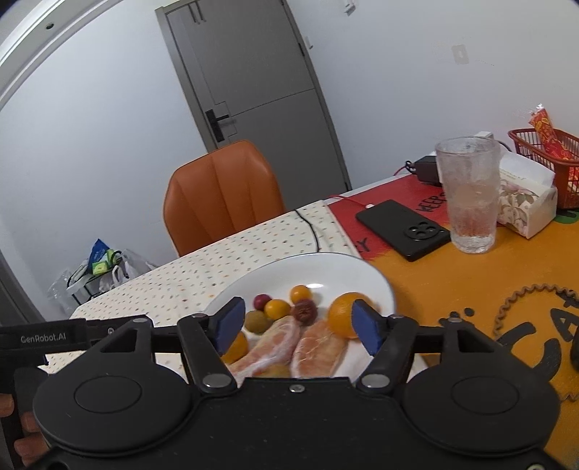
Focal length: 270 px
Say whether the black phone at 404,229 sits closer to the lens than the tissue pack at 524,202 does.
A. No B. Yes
A
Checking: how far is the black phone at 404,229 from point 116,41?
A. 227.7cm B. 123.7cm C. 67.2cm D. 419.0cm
A
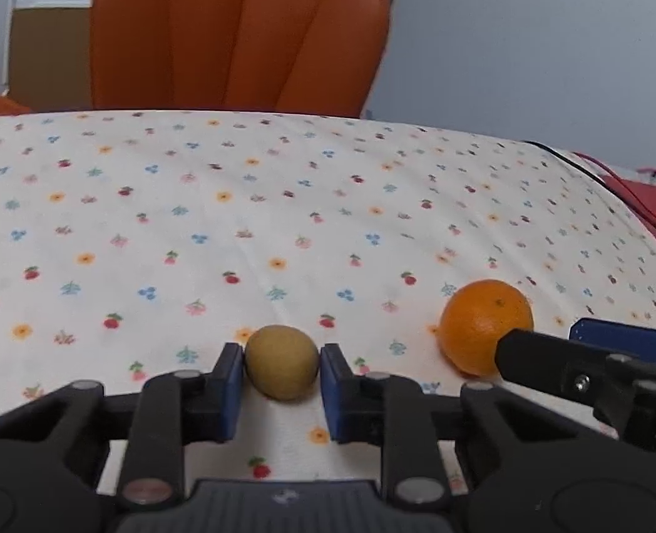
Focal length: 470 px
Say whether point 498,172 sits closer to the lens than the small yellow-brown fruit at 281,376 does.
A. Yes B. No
B
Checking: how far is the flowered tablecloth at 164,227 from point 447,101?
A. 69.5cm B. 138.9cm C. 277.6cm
B
